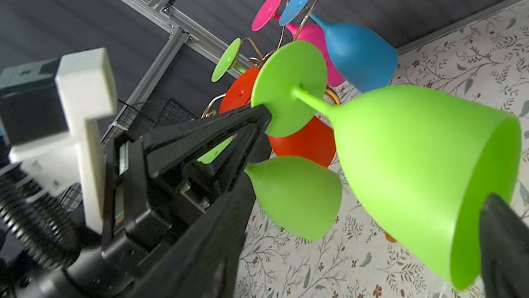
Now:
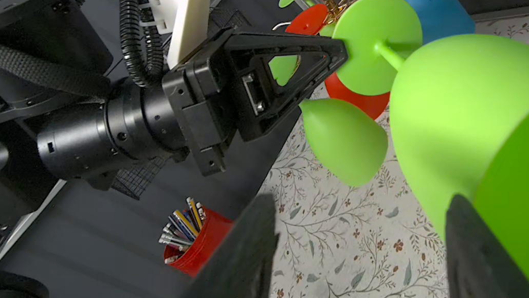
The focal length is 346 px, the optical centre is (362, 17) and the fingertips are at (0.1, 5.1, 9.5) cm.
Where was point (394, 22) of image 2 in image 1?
[303, 66]
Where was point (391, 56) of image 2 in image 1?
[311, 99]
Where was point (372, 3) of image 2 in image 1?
[282, 55]
